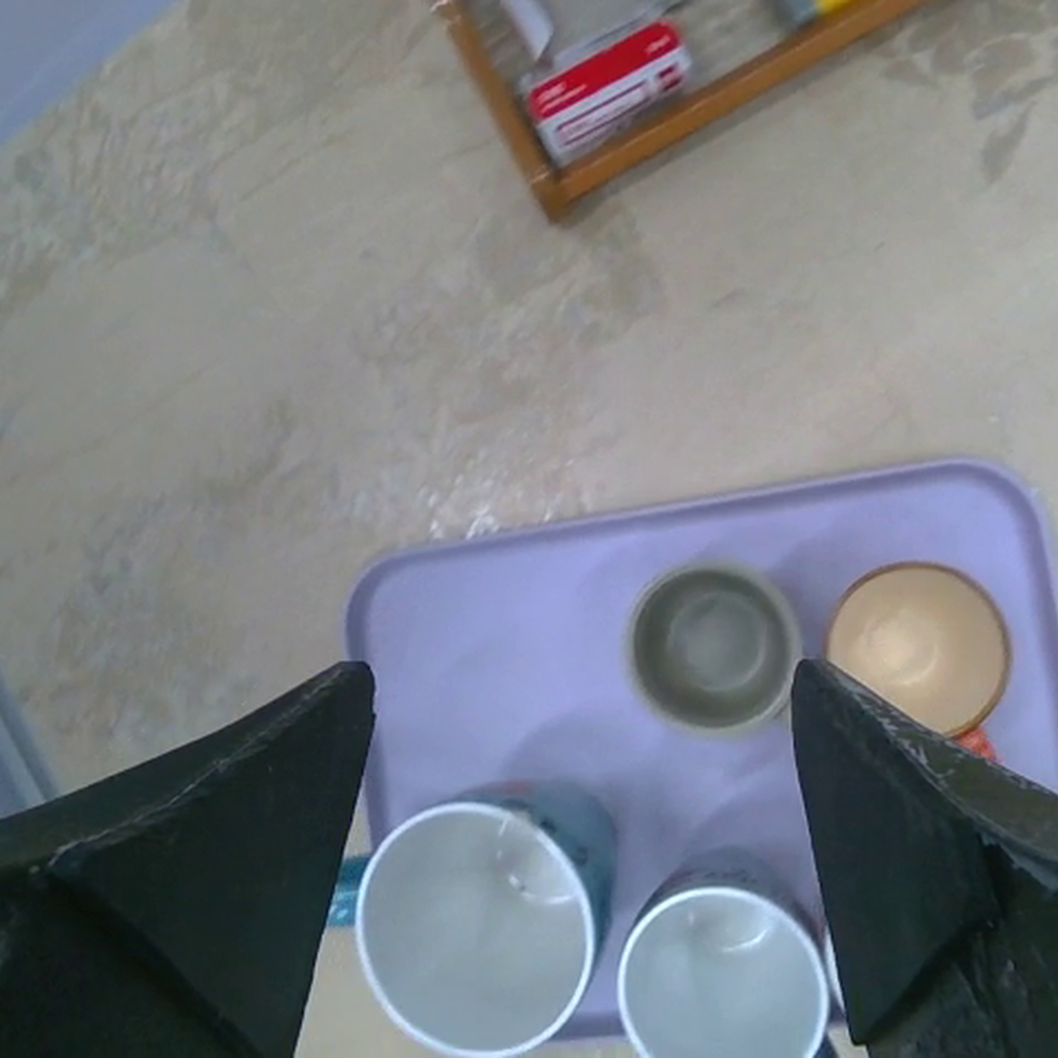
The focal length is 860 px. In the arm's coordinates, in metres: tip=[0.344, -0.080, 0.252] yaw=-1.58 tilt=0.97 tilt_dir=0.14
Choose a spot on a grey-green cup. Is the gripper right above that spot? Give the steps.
Grey-green cup: at (713, 633)
Going straight down, the gripper lands at: (713, 656)
Offset right in the image ≈ 0.000 m
Offset up in the image ≈ 0.010 m
Image right, in the arm's axes = (cos(yaw), sin(yaw)) = (cos(-1.58), sin(-1.58)) = (-0.009, -1.000)
Image up, in the arm's axes = (-sin(yaw), cos(yaw)) = (1.000, -0.009)
Move = offset right · image right + offset up · image up = 0.000 · (-0.009, -1.000) + 0.010 · (1.000, -0.009) = (0.010, 0.000) m
New position = tip + move = (0.344, -0.080) + (0.010, 0.000) = (0.354, -0.080) m
Distance to move = √(0.010² + 0.000²) = 0.010 m
Lined up (within 0.02 m)? 0.010 < 0.02, so yes
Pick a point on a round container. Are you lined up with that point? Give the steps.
Round container: at (918, 629)
Going straight down, the gripper lands at: (713, 656)
Offset right in the image ≈ 0.079 m
Offset up in the image ≈ 0.011 m
Image right, in the arm's axes = (cos(yaw), sin(yaw)) = (cos(-1.58), sin(-1.58)) = (-0.009, -1.000)
Image up, in the arm's axes = (-sin(yaw), cos(yaw)) = (1.000, -0.009)
Move = offset right · image right + offset up · image up = 0.079 · (-0.009, -1.000) + 0.011 · (1.000, -0.009) = (0.010, -0.079) m
New position = tip + move = (0.344, -0.080) + (0.010, -0.079) = (0.354, -0.159) m
Distance to move = √(0.010² + (-0.079)²) = 0.080 m
Lined up (within 0.02 m)? 0.080 ≥ 0.02, so no
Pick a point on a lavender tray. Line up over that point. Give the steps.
Lavender tray: at (488, 638)
Going straight down, the gripper lands at: (713, 656)
Offset right in the image ≈ -0.102 m
Offset up in the image ≈ 0.008 m
Image right, in the arm's axes = (cos(yaw), sin(yaw)) = (cos(-1.58), sin(-1.58)) = (-0.009, -1.000)
Image up, in the arm's axes = (-sin(yaw), cos(yaw)) = (1.000, -0.009)
Move = offset right · image right + offset up · image up = -0.102 · (-0.009, -1.000) + 0.008 · (1.000, -0.009) = (0.009, 0.102) m
New position = tip + move = (0.344, -0.080) + (0.009, 0.102) = (0.353, 0.022) m
Distance to move = √(0.009² + 0.102²) = 0.102 m
Lined up to begin with (within 0.02 m)? 0.102 ≥ 0.02, so no
